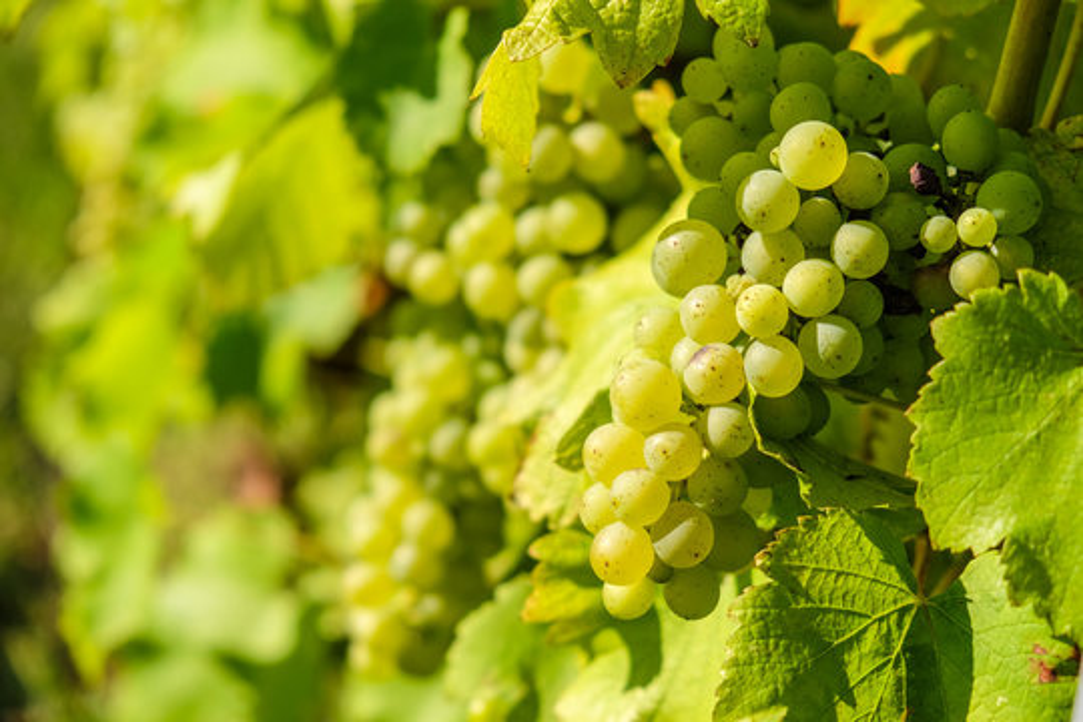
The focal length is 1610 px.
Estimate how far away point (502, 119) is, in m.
0.341
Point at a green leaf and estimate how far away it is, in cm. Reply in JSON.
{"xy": [293, 209], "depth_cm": 60.0}
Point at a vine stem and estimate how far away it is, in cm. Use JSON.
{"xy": [863, 396], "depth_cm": 34.7}
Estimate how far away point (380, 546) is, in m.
0.556
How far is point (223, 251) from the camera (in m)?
0.608
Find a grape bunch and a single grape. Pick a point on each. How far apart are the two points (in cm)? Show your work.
Grape bunch: at (789, 291), depth: about 33.3 cm
Single grape: at (813, 155), depth: about 32.9 cm
Offset across the image: about 2.8 cm
Depth offset = 33.3 - 32.9 = 0.4 cm
Total distance = sqrt(offset across the image^2 + depth offset^2) = sqrt(2.8^2 + 0.4^2) = 2.8 cm
